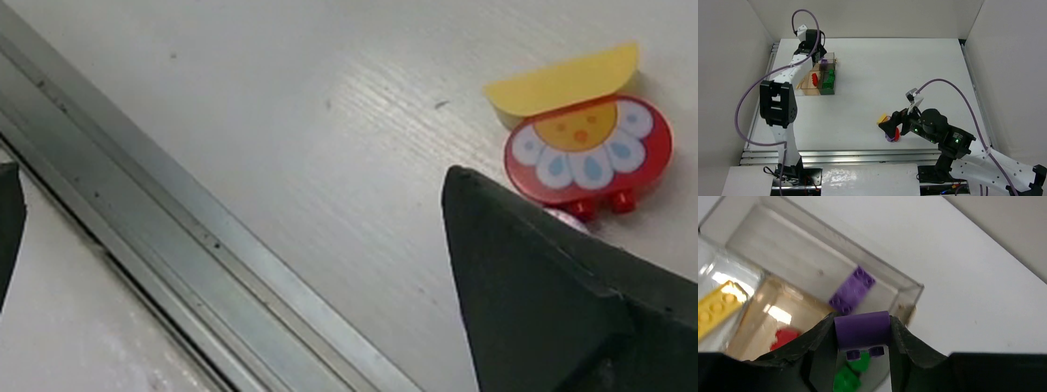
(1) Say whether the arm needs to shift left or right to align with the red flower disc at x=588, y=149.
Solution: right
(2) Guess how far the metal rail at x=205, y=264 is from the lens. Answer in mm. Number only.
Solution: 391
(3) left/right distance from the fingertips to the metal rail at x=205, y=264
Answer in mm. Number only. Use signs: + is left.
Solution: 23
